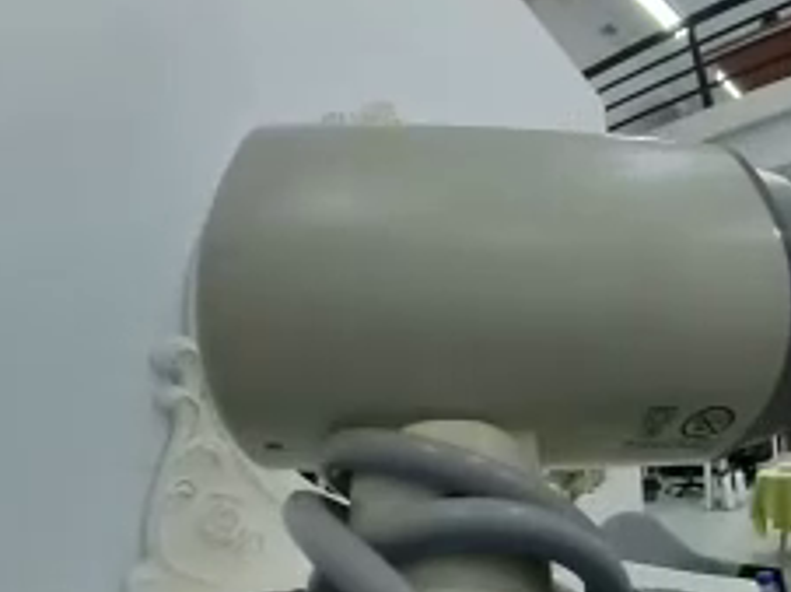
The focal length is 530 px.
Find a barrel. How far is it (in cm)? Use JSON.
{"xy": [498, 303], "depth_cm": 9.6}
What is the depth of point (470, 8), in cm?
116.9
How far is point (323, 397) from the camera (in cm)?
9.7
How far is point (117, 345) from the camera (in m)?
0.600
